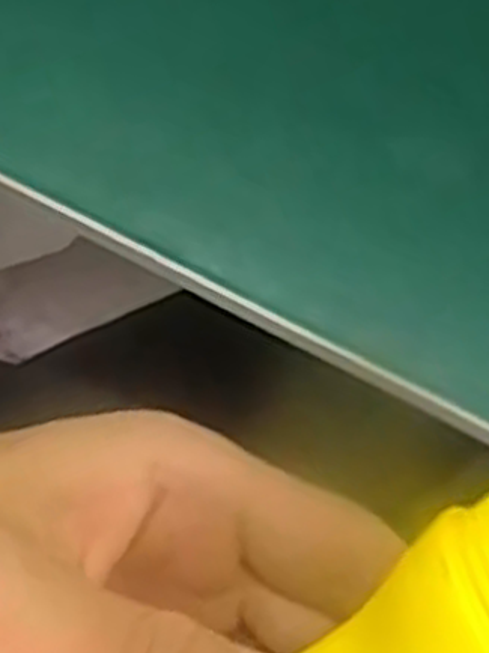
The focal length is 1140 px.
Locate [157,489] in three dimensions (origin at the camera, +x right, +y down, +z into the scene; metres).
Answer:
(-0.016, 0.030, 0.216)

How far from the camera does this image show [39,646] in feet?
0.607

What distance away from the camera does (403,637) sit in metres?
0.180

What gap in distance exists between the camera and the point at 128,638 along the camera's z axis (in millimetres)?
185

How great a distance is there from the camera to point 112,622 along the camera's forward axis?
0.610 ft

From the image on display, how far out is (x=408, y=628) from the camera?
0.591 ft

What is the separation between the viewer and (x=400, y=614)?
0.182 m

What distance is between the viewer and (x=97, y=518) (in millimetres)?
212

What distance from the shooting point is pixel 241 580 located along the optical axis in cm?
22.6

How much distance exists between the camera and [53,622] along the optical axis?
185 millimetres

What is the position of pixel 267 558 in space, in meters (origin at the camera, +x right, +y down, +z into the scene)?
(0.004, 0.043, 0.224)
